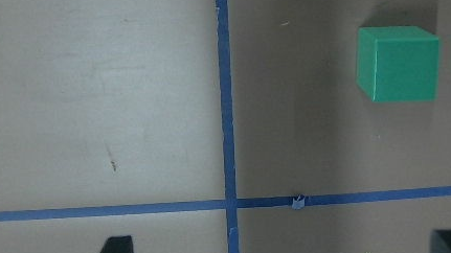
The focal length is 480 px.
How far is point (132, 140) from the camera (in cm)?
42.8
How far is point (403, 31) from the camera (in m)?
0.39
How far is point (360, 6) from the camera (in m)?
0.40
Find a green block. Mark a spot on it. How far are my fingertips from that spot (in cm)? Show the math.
Where the fingertips would meet: at (277, 243), depth ≈ 16.0 cm
Green block: at (398, 63), depth ≈ 37.1 cm
Ahead = object depth − fingertip depth = 37.1 − 16.0 = 21.1 cm
Right of the fingertips ≈ 10.8 cm
Down from the fingertips ≈ -6.1 cm
Distance = √(ahead² + right² + down²) = √(21.1² + 10.8² + (-6.1)²) = 24.5 cm
